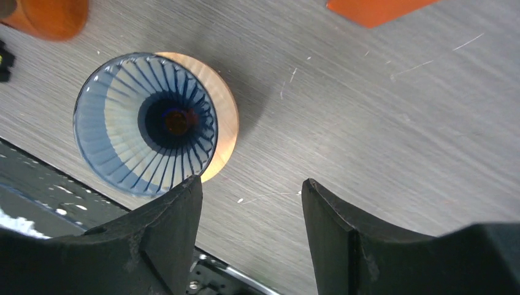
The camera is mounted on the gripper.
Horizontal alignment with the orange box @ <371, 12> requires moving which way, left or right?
Right
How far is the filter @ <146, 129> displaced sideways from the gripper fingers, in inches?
3.7 inches left
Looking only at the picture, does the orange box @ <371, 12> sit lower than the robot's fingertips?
No
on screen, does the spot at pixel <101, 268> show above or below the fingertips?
Below
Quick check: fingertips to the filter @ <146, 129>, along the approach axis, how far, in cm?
8.4 centimetres
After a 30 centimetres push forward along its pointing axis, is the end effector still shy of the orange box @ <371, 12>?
No
